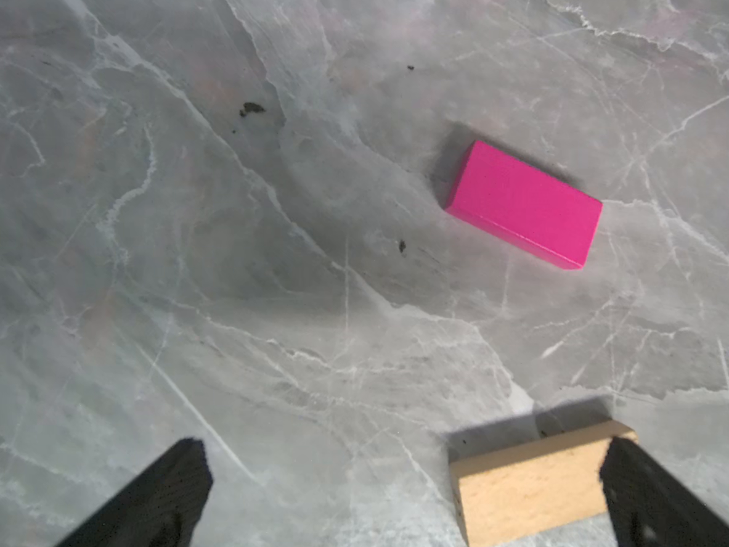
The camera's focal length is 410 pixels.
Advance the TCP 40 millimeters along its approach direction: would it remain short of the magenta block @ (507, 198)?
Yes.
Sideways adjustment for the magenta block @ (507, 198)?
Right 4 centimeters.
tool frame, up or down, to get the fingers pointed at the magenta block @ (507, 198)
Up.
